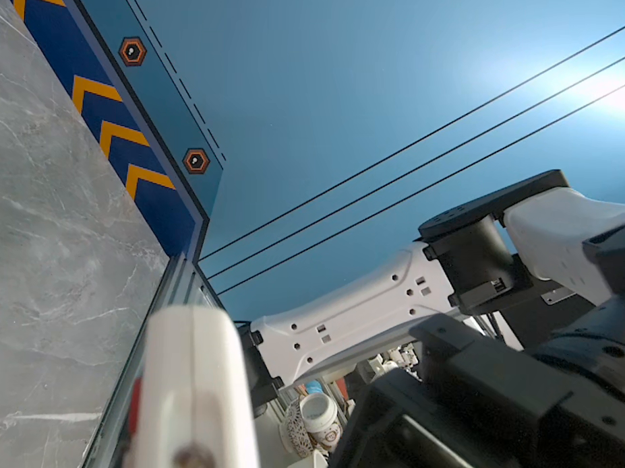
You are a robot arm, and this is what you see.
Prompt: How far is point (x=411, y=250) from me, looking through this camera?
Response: It's roughly 48.7 centimeters from the lens.

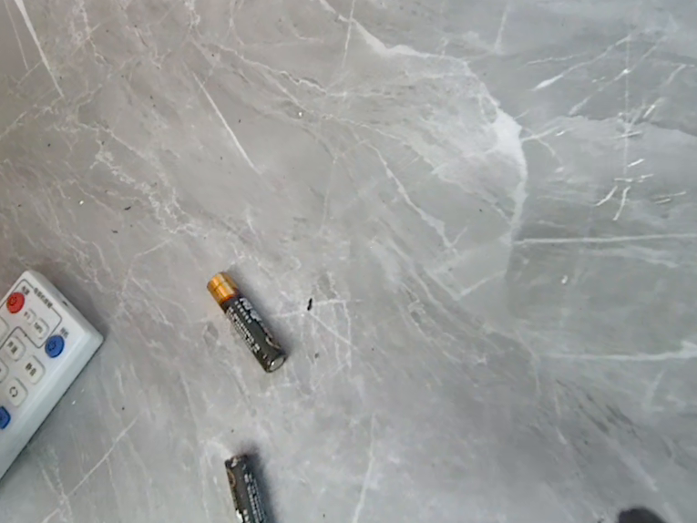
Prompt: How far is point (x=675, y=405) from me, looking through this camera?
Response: It's roughly 20.8 centimeters from the lens.

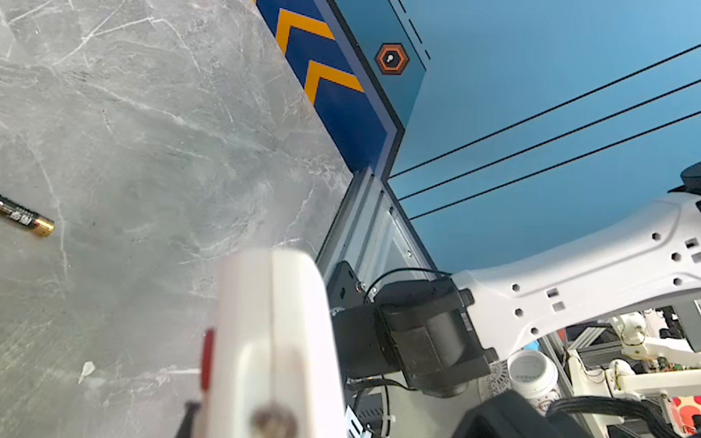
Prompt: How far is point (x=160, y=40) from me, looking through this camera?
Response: It's roughly 44.5 centimeters from the lens.

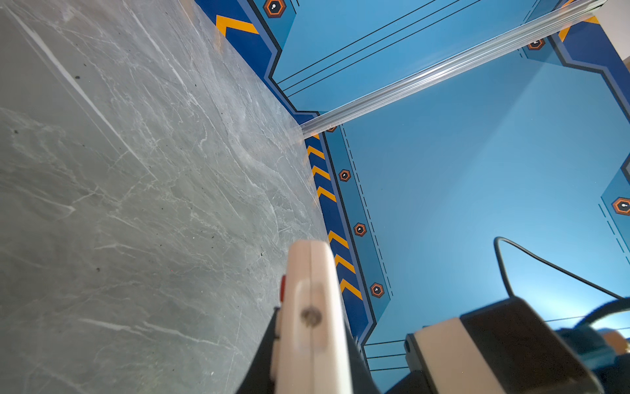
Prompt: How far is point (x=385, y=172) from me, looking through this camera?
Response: It's roughly 79.2 centimeters from the lens.

